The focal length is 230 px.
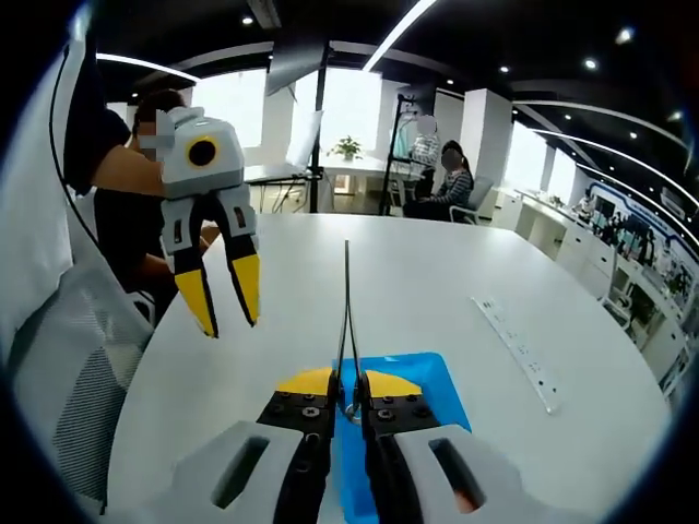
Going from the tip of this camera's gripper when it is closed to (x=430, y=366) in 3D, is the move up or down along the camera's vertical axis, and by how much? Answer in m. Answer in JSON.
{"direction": "down", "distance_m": 0.051}

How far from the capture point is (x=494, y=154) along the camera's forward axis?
10.432 feet

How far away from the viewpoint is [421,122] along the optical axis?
1.60 m

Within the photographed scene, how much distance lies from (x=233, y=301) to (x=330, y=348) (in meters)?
0.18

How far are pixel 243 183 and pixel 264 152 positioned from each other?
4406 millimetres

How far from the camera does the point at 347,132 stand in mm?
3666

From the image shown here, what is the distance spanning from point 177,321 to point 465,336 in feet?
1.51

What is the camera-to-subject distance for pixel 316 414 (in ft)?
0.22

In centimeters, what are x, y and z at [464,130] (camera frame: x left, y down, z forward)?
(-213.8, -257.1, 340.8)

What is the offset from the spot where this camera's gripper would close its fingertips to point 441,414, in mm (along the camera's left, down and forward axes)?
(-92, 95, 70)

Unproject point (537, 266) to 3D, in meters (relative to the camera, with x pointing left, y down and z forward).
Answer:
(-0.634, 0.000, 0.596)

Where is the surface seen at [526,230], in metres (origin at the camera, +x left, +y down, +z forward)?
(-2.286, -0.470, 2.341)

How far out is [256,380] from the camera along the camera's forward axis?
9.20 inches

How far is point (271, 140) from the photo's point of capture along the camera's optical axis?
367.1 centimetres

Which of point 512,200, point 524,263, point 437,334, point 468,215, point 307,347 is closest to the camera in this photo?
point 307,347

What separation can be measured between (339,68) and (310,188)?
12.644 ft

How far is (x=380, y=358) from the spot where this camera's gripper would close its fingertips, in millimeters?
109

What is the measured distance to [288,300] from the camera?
36.7cm

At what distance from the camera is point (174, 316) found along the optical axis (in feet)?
0.95

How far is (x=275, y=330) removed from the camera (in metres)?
0.31

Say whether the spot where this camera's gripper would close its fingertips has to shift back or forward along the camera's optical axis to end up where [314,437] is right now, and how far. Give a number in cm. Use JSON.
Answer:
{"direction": "back", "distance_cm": 6.9}

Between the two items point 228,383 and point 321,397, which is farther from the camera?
point 228,383

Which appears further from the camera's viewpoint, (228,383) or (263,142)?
(263,142)

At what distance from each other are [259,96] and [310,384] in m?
4.79

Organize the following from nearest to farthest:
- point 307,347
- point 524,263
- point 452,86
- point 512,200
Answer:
point 307,347 < point 524,263 < point 512,200 < point 452,86

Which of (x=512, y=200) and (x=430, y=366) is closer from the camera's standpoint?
(x=430, y=366)

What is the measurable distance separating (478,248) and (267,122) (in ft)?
14.26
